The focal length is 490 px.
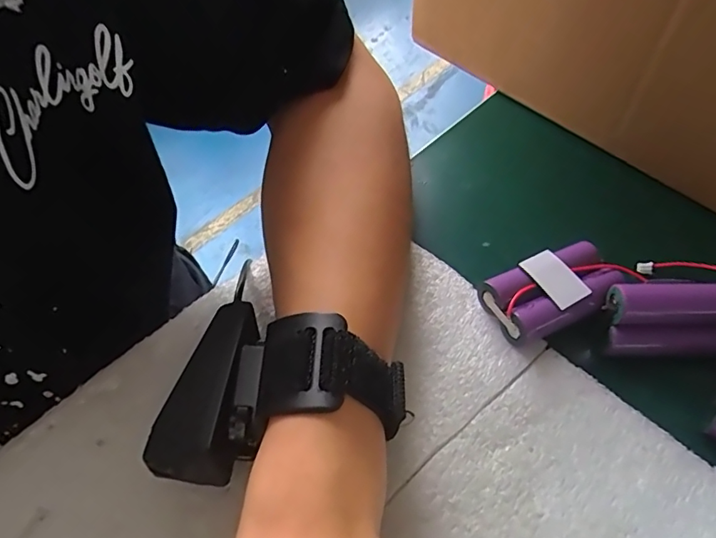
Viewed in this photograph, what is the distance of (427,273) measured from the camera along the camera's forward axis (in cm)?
25.3

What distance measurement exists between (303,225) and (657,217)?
0.227 meters

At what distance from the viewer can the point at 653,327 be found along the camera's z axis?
0.219 m

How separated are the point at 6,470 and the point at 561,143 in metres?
0.351

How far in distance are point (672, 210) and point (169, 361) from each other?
0.296 metres

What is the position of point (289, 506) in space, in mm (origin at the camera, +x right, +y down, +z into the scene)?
(-20, 68, 138)

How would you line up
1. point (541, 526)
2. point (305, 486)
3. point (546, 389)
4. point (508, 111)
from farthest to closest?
point (508, 111) > point (546, 389) > point (541, 526) > point (305, 486)

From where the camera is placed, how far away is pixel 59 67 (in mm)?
204

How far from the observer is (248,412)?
0.180 m

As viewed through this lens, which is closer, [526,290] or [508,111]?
[526,290]

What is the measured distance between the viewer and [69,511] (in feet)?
0.647

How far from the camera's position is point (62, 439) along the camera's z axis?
0.214 m

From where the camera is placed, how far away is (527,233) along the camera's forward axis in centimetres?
39.7

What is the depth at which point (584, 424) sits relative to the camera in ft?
0.670

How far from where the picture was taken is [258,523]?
0.449 feet

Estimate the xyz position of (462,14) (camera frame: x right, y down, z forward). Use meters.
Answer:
(0.067, -0.162, 0.323)

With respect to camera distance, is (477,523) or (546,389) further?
(546,389)

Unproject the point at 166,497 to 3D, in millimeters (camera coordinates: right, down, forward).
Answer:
(-79, 94, 199)

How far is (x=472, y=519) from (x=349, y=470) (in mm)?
71

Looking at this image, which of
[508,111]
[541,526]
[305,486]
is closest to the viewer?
[305,486]

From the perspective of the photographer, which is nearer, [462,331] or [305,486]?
[305,486]
